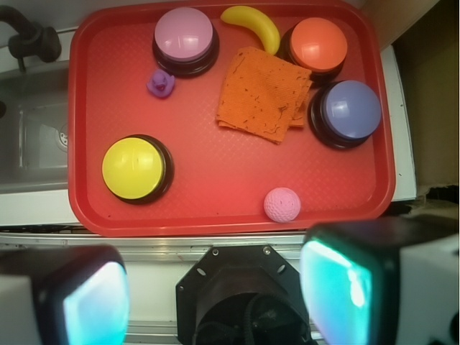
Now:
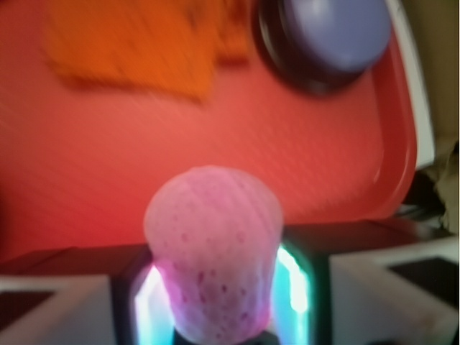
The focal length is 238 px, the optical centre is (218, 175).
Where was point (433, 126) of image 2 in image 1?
[416, 176]
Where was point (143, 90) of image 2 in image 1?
[253, 136]
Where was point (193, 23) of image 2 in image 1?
[281, 112]
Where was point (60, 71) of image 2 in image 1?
[222, 123]
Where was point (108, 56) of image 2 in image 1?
[243, 120]
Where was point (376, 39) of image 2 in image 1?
[370, 125]
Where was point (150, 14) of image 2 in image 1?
[264, 106]
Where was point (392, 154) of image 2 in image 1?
[379, 187]
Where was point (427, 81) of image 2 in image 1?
[415, 148]
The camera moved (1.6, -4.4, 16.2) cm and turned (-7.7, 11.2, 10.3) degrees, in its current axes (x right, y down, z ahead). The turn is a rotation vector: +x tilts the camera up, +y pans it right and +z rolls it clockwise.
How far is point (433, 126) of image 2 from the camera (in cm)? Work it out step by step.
Match in image 1: (416, 176)
Lens distortion: too large to triangulate
Depth by eye ≈ 18.9 cm
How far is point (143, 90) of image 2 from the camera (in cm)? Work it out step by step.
Match in image 1: (253, 136)
Lens distortion: small
Without the rotation = (253, 136) rotated by (7.7, -11.2, -10.3) degrees = (196, 101)
Shift in x = 196 - 143 = 53 px
Pixels from centre = 196 - 218 = -22 px
Depth = (focal length · move right - pixels from centre · move ahead) / shift = (238 · 1.6 - (-22) · 16.2) / 53 = (380.8 - (-356.4)) / 53 = 737.2 / 53 = 13.9 cm
